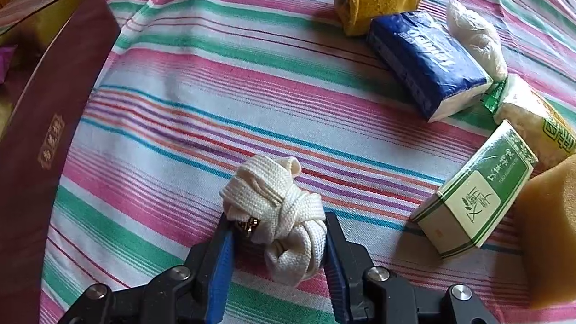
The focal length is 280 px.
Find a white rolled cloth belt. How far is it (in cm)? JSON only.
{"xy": [274, 215], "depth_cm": 10.5}
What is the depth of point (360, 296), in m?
0.072
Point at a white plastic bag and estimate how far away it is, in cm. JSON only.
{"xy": [476, 38], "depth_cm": 15.2}
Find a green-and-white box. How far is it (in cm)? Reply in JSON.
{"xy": [475, 192], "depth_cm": 10.0}
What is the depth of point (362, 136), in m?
0.152
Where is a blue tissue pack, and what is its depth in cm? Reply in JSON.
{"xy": [429, 63], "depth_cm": 14.3}
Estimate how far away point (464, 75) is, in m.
0.139
